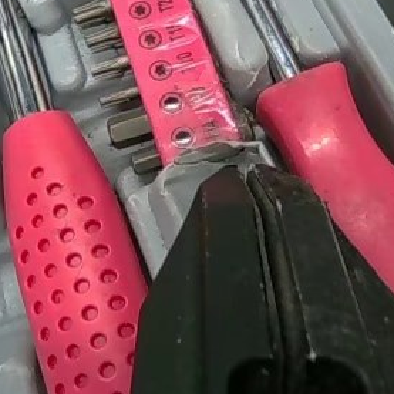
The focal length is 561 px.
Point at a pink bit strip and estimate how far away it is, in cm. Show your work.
Position in the image: (164, 56)
Endpoints: (134, 72), (206, 46)
Apparent size = √((206 - 134)² + (72 - 46)²) = 77 px
Physical size ≈ 1.4 cm
Distance = focal length × physical size / apparent size = 561 × 1.4 / 77 = 10.2 cm
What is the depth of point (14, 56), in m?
0.113
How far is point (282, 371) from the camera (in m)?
0.058
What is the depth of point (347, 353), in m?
0.057
